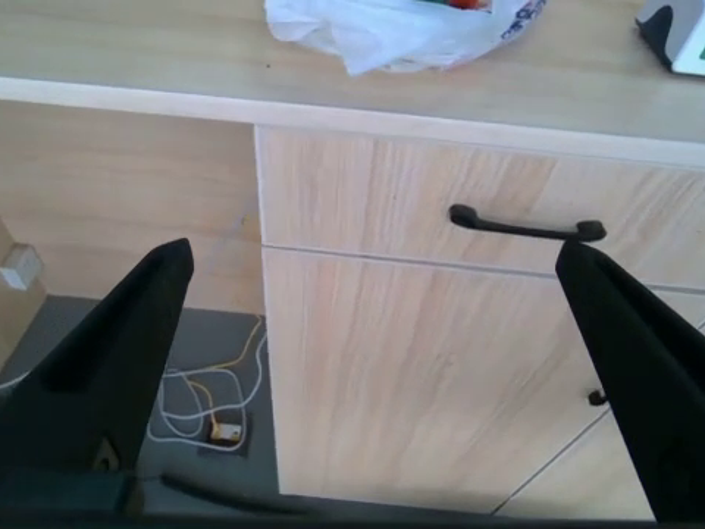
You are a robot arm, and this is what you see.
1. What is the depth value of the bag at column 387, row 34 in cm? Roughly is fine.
32 cm
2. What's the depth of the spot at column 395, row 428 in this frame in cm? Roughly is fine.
74 cm
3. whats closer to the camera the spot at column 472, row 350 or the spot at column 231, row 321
the spot at column 472, row 350
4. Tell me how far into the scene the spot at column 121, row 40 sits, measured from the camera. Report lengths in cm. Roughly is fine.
40 cm
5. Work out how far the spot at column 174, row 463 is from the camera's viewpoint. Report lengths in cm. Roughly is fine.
111 cm
